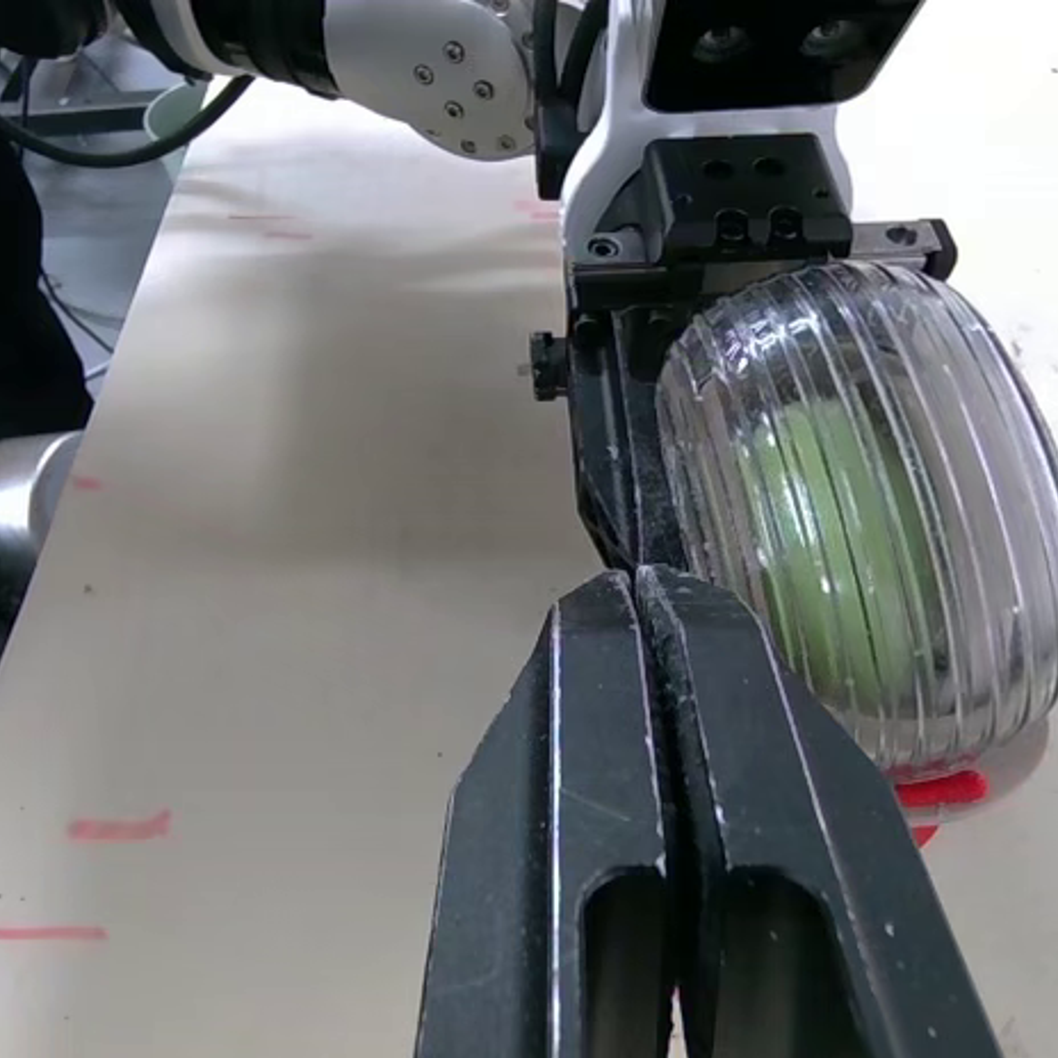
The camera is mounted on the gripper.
How far back from the lens is the green soap? Tell me briefly. -> Roughly 99 millimetres.
Okay, and how long is the green soap? Tell me briefly. -> Probably 35 millimetres.
To grasp the green soap, what opening width is needed? Tell me briefly. -> Around 18 millimetres across.
